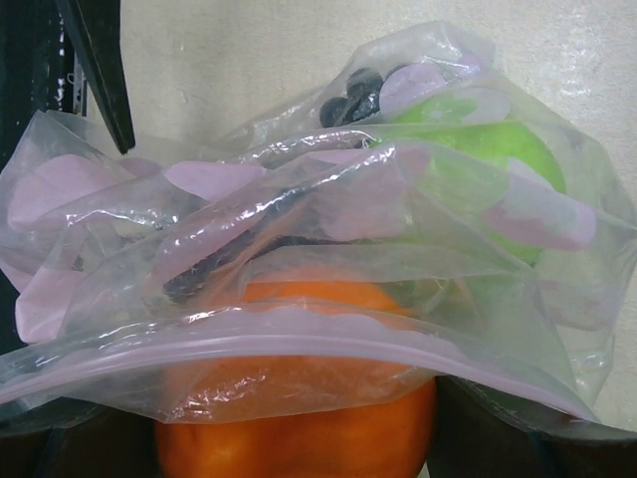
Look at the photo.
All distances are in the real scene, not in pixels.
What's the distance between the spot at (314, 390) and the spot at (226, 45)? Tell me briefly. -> Roughly 20.8 centimetres.
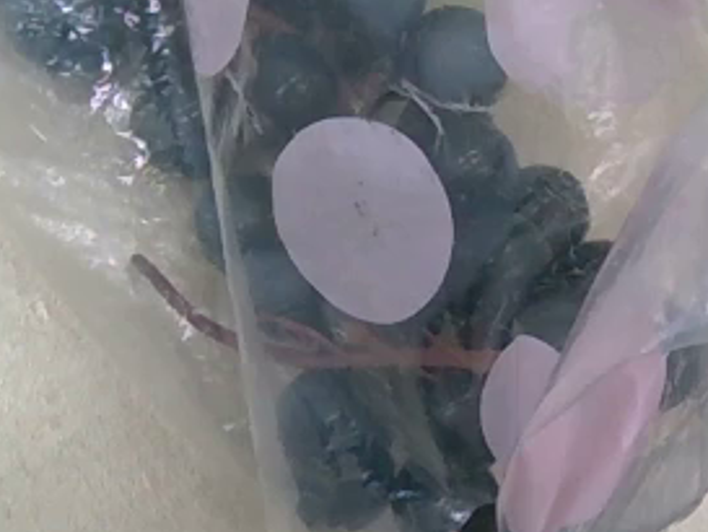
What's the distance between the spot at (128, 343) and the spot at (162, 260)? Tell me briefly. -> Roughly 1.6 centimetres.
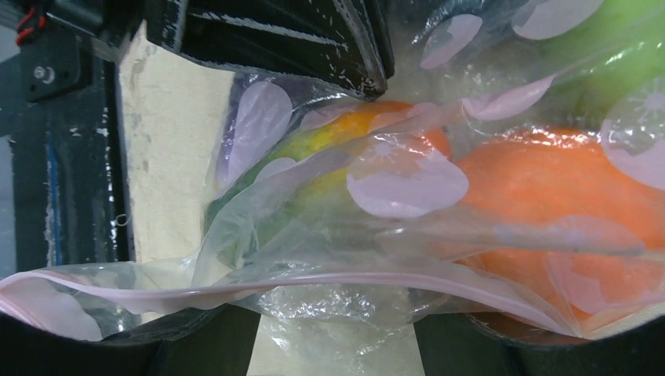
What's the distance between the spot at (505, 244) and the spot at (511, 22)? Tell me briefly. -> Roughly 9.4 centimetres.
